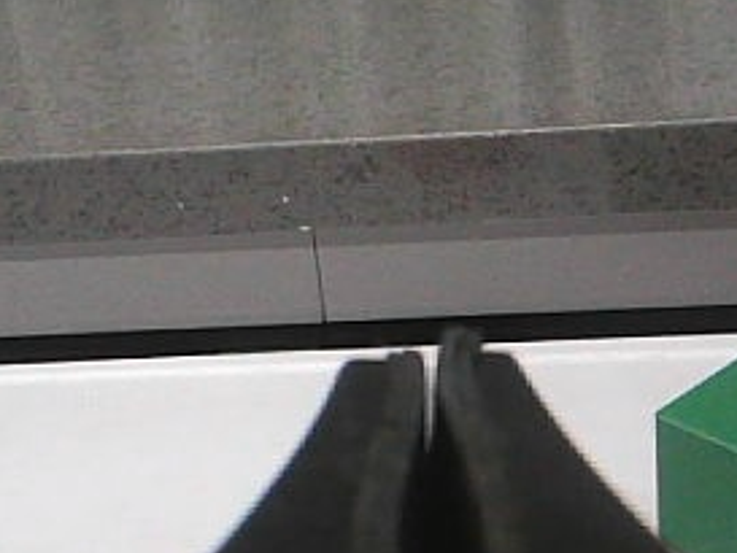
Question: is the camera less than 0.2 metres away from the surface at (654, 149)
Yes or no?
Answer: no

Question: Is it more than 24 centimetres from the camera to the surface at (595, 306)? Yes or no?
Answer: yes

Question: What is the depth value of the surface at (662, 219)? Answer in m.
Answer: 0.548 metres

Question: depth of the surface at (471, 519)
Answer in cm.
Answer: 9.3 centimetres

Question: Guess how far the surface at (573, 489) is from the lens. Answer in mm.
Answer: 94 millimetres

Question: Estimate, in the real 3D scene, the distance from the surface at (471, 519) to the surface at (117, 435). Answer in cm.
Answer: 46.3 centimetres

